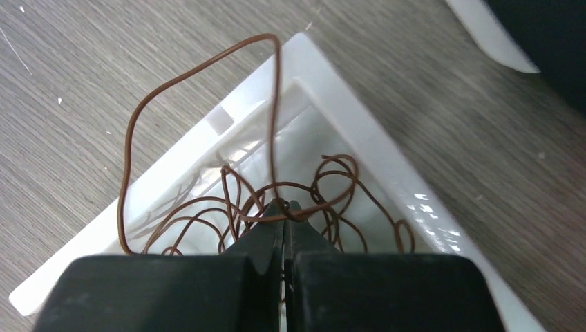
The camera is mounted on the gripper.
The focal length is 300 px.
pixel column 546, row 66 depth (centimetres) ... 10
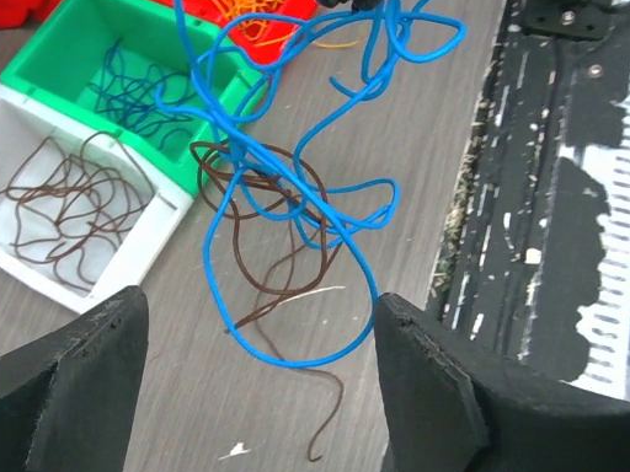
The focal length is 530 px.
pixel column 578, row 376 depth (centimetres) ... 39
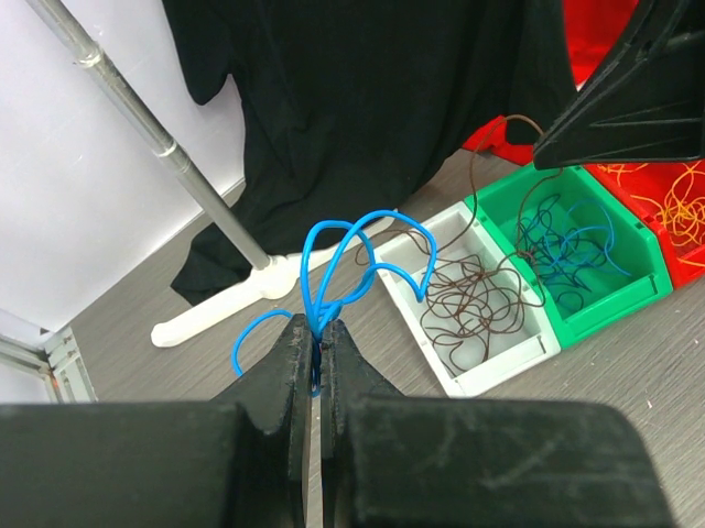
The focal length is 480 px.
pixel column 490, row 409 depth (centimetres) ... 3
